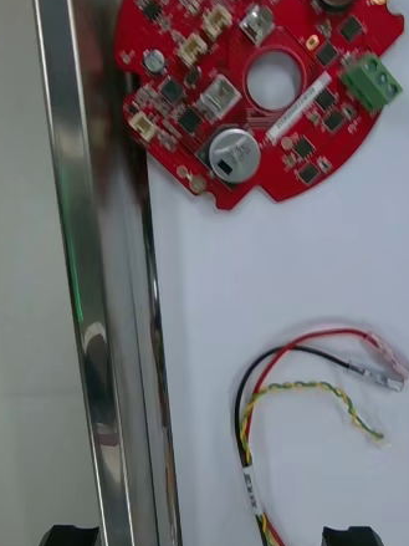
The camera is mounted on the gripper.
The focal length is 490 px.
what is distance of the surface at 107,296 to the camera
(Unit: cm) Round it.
~16 centimetres.
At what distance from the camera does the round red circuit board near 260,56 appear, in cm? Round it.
~16 centimetres.
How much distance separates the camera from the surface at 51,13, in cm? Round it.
~14 centimetres.
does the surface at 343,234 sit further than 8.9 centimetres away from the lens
Yes.
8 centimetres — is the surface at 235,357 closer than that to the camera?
No.
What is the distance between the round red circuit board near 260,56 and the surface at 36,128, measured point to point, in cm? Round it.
~8 centimetres.
